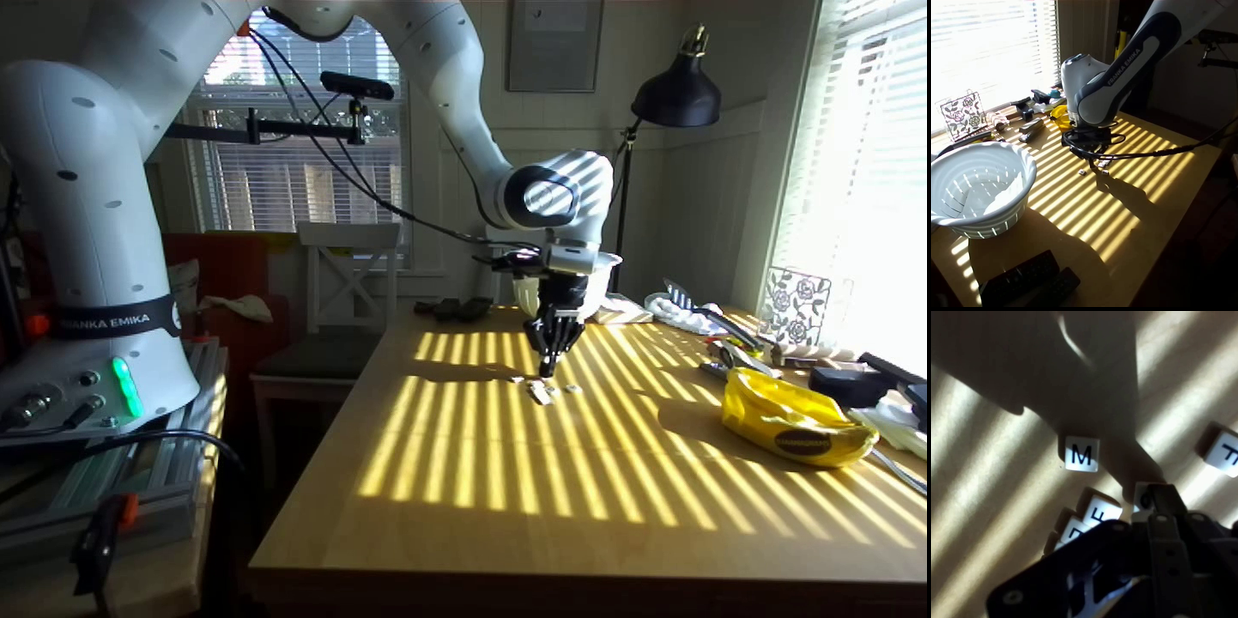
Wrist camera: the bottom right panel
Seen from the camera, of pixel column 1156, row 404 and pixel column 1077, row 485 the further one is pixel column 1077, row 485.
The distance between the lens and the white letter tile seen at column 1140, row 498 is 17.1 centimeters.
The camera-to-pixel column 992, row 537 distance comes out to 20.6 centimeters.
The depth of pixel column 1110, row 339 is 15.2 centimeters.
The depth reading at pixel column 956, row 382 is 17.6 centimeters.
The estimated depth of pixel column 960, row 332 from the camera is 16.6 centimeters.
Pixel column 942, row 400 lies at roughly 18.2 centimeters from the camera.
